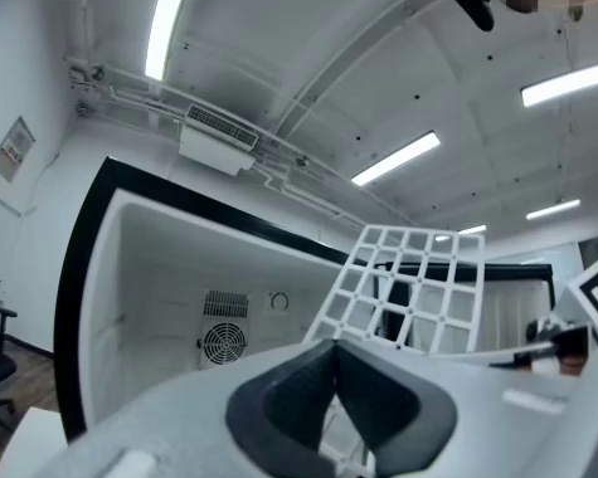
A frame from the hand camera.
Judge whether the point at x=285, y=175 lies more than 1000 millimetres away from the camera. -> Yes.
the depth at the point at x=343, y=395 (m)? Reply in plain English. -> Relative to the camera, the point at x=343, y=395 sits at a depth of 0.085 metres.
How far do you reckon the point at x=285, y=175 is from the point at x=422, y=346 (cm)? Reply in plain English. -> The straight-line distance between the point at x=285, y=175 and the point at x=422, y=346 is 257.4 centimetres.
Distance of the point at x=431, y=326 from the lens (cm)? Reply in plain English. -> Along the camera's viewing axis, the point at x=431, y=326 is 25.7 centimetres out.
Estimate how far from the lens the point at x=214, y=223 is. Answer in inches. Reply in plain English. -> The point at x=214, y=223 is at a depth of 6.9 inches.
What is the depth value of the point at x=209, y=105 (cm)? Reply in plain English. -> The estimated depth of the point at x=209, y=105 from the camera is 170.4 centimetres.
